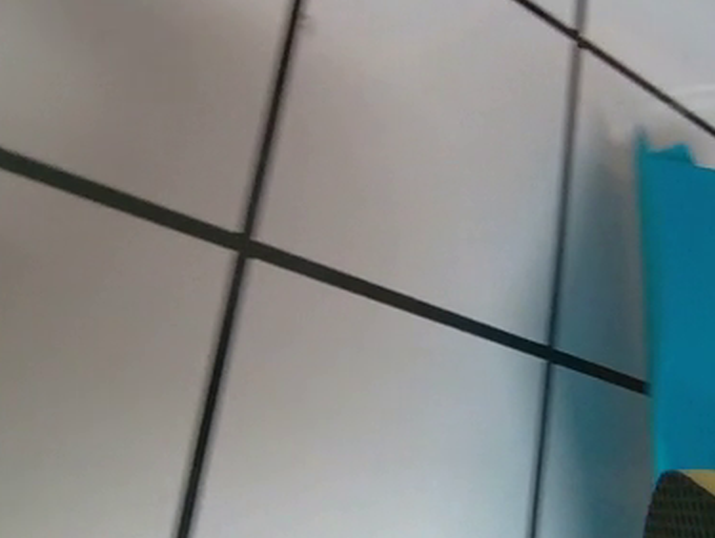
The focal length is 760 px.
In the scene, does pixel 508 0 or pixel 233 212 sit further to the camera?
pixel 508 0

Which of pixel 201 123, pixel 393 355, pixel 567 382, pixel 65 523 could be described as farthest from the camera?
pixel 567 382

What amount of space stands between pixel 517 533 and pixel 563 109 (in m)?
0.121

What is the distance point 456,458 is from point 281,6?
0.380ft

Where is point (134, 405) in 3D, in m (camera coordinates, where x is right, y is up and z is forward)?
(-0.042, -0.026, 0.140)

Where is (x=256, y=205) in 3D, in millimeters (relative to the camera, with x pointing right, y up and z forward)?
(-22, 14, 161)

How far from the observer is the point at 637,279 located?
0.806ft

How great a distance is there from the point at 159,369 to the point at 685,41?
0.761 ft

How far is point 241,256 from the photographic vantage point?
0.516 ft

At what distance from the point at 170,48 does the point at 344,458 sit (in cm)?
9.6

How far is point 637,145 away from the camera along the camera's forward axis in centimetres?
25.3

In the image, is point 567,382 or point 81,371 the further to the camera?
point 567,382

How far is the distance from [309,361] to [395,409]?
0.027 m

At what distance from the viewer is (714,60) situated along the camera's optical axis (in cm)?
29.4

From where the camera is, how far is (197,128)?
15.3cm

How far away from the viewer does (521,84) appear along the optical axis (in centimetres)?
22.1

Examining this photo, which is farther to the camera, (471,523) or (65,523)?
(471,523)

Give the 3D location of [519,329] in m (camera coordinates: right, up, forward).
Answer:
(0.043, -0.016, 0.209)

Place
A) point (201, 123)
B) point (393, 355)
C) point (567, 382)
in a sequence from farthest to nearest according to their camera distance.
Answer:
point (567, 382) > point (393, 355) > point (201, 123)

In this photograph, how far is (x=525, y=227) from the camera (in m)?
0.215

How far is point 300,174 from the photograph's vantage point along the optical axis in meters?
0.169

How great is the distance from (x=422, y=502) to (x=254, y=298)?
2.55 inches

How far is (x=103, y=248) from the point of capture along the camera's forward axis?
13.9 centimetres
